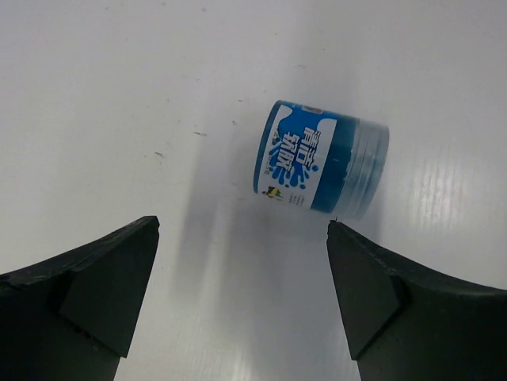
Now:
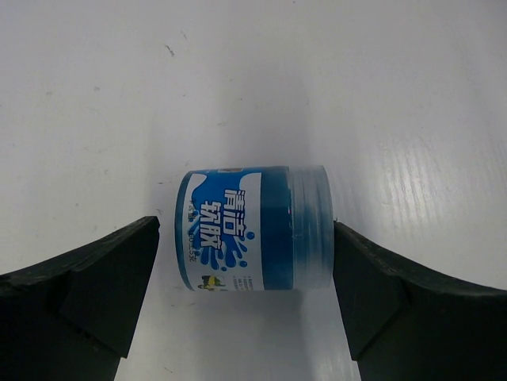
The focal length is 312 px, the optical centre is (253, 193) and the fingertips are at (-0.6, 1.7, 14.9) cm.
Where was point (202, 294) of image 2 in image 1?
[260, 197]
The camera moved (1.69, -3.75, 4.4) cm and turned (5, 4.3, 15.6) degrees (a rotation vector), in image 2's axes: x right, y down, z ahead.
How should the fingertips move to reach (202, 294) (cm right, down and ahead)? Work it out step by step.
Same point in image 1: (260, 197)
Lens distortion: small
Without the rotation = (260, 197) rotated by (-5, -4.3, -15.6) degrees = (241, 225)
Disparity in y = 225 - 294 = -69 px
Pixels from centre = 225 - 193 = 32 px
Depth = (focal length · move down - pixels from centre · move ahead) / disparity = (312 · (-3.75) - 32 · 4.4) / (-69) = (-1170 - 140.8) / (-69) = -1310.8 / (-69) = 19.0 cm
Right of the camera = (x - centre x) · depth / focal length = (202 - 253) · 19.0 / 312 = -3.1 cm
Down from the camera = (y - centre y) · depth / focal length = (294 - 193) · 19.0 / 312 = 6.2 cm
Offset = (right, down, depth) - fingertips = (-3.1, 6.2, 19.0) - (-0.6, 1.7, 14.9) = (-2.5, 4.5, 4.1) cm
Is that point where the fingertips would close? no
